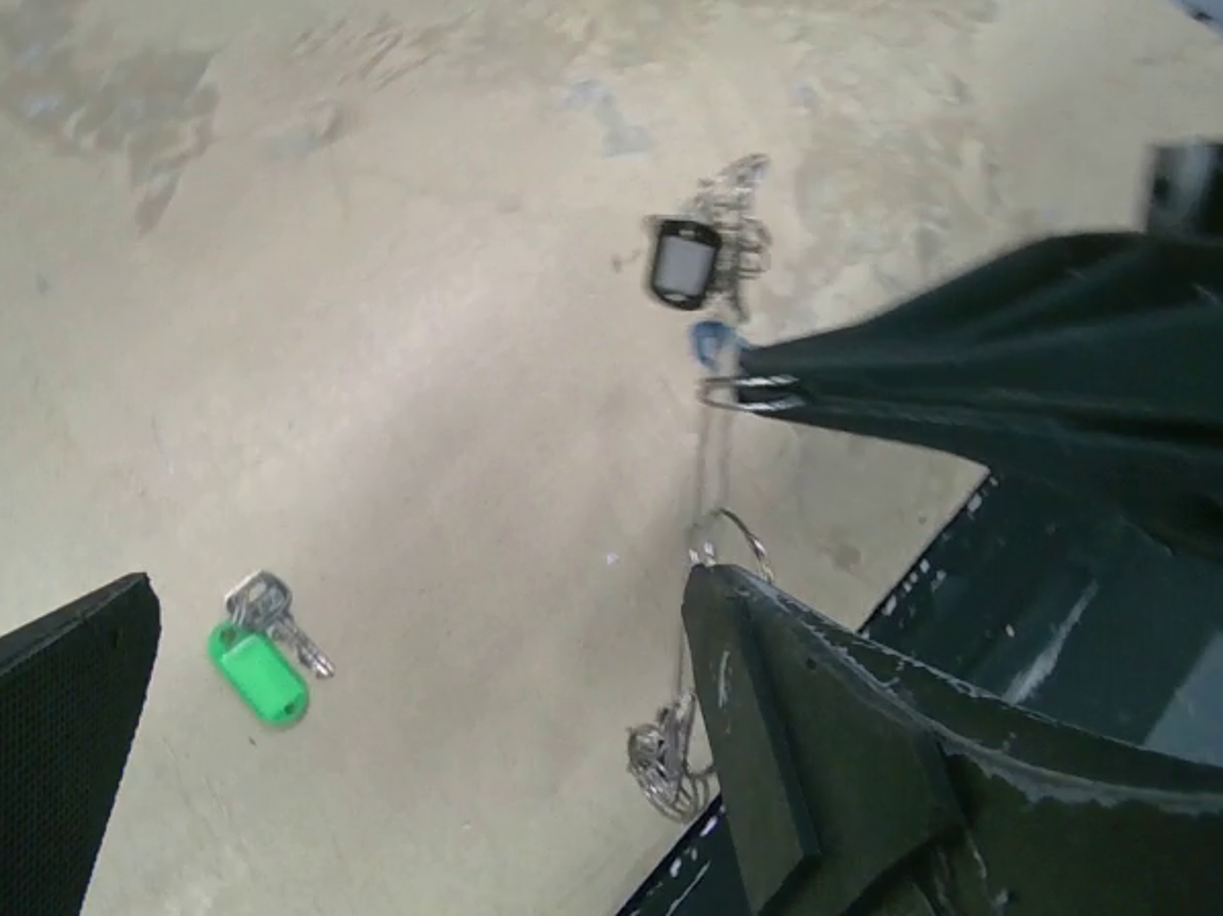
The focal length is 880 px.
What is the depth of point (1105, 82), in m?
0.514
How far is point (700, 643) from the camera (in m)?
0.145
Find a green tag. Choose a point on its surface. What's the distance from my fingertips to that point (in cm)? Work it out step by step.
Where the fingertips would meet: pixel (434, 577), depth ≈ 14.8 cm
Green tag: pixel (248, 659), depth ≈ 35.1 cm
Forward = object depth − fingertip depth = 35.1 − 14.8 = 20.3 cm
Right of the fingertips ≈ -8.5 cm
Down from the fingertips ≈ 6.6 cm
Total distance = √(forward² + right² + down²) = √(20.3² + (-8.5)² + 6.6²) = 23.0 cm
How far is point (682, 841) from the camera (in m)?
0.343
